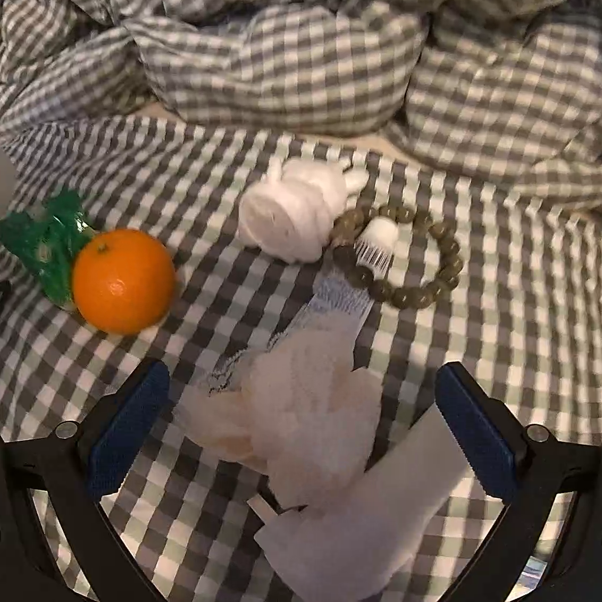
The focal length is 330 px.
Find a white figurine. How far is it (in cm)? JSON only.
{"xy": [294, 214], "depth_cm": 15.5}
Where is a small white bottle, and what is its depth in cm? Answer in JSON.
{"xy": [376, 245], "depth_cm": 17.3}
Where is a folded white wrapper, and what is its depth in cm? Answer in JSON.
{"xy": [358, 533], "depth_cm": 7.9}
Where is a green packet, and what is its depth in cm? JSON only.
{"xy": [39, 240], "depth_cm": 15.2}
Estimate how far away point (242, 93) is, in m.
0.220
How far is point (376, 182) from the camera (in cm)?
20.6
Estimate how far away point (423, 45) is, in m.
0.186
